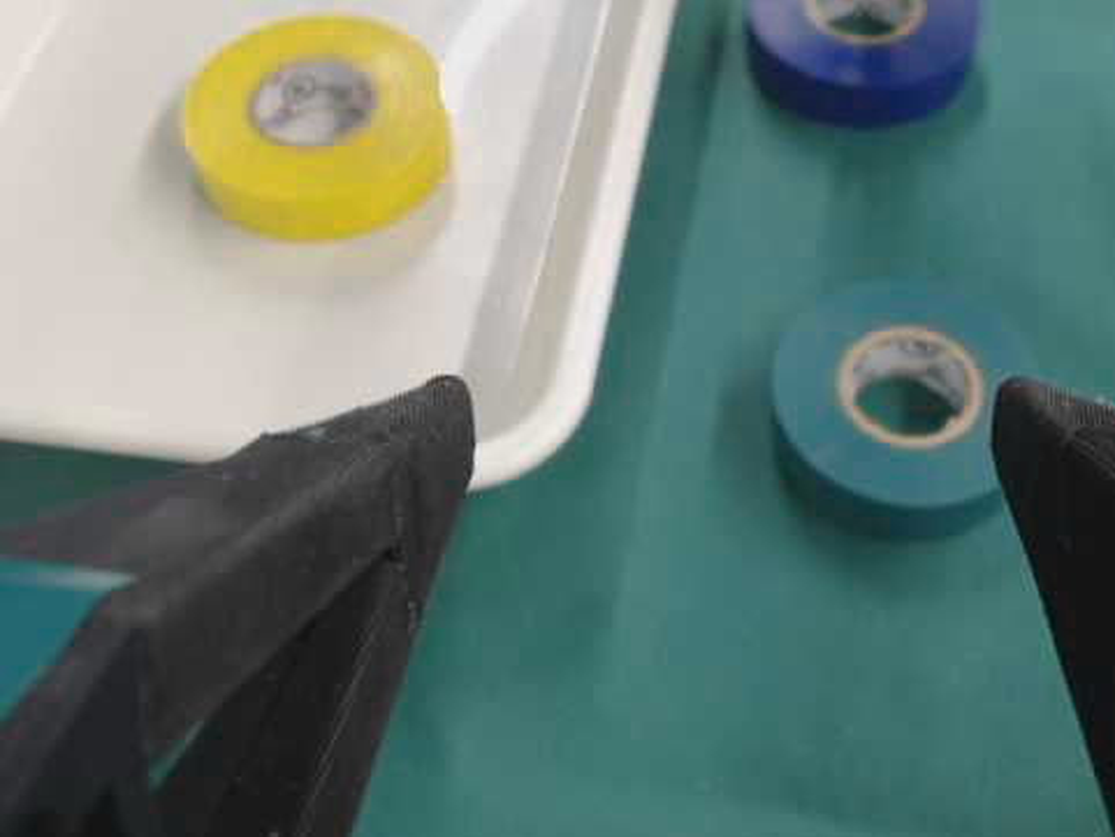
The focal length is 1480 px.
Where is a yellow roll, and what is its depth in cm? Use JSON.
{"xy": [316, 137], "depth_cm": 42.6}
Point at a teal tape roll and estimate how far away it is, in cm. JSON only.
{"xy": [888, 483], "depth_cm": 36.4}
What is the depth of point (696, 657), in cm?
35.5
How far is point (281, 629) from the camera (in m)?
0.111
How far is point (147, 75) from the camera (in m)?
0.460
